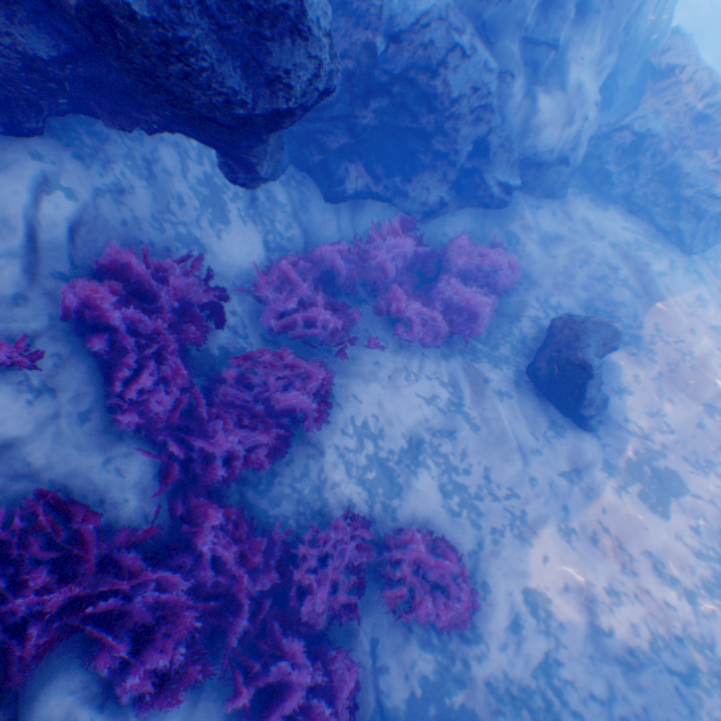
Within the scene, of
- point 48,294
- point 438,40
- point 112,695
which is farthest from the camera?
point 438,40

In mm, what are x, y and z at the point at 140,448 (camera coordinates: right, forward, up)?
(-2410, 4656, -967)

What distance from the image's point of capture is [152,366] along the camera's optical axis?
481 cm

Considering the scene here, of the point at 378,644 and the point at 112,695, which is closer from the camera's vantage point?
the point at 112,695

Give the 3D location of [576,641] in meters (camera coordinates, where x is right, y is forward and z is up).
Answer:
(3.15, 6.20, -4.10)

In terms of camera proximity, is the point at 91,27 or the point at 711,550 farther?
the point at 711,550

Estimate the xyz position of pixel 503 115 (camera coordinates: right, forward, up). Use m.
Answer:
(3.09, 9.22, 5.32)

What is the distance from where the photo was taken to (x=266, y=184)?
808 centimetres

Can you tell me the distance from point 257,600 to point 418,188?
328 inches

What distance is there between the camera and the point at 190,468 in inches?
194

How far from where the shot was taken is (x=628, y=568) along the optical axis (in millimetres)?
6826

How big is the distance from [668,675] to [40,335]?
9248 mm

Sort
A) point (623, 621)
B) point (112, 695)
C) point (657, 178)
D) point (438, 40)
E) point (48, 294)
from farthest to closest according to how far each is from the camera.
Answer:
1. point (657, 178)
2. point (438, 40)
3. point (623, 621)
4. point (48, 294)
5. point (112, 695)

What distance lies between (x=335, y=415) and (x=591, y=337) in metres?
4.50

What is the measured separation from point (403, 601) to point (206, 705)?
2.79 meters

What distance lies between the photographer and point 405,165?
9382mm

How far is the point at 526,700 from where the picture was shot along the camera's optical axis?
5.81m

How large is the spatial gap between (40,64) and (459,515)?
7.57 meters

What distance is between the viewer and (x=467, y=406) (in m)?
7.82

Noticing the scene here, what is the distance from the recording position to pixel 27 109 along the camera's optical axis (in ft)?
14.7

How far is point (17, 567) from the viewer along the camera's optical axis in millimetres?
3417

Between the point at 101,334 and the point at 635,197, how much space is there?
12776mm

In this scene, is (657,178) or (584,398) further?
(657,178)
